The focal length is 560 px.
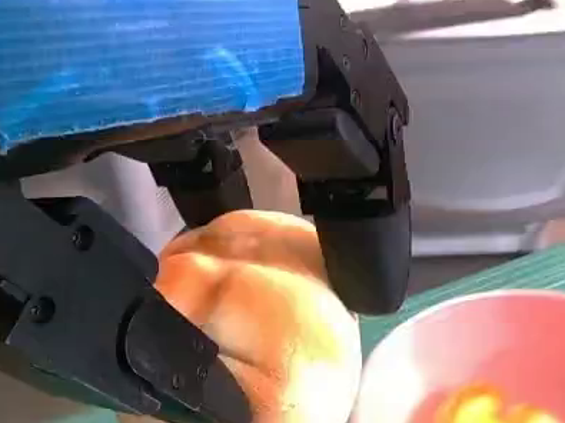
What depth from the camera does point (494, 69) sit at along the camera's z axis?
908mm

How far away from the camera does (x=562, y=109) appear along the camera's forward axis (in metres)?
0.941

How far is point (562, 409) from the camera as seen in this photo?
0.336 m

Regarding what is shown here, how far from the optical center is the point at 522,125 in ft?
3.171

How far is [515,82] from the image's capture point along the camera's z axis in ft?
3.008

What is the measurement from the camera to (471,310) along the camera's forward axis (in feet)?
1.129

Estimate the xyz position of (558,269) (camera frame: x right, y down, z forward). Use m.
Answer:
(0.251, 0.053, 0.502)

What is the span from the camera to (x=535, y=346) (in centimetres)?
34.2

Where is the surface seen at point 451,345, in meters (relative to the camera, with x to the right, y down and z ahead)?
(0.104, 0.082, 0.342)

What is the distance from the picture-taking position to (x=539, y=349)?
1.120 ft

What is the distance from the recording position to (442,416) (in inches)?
12.96
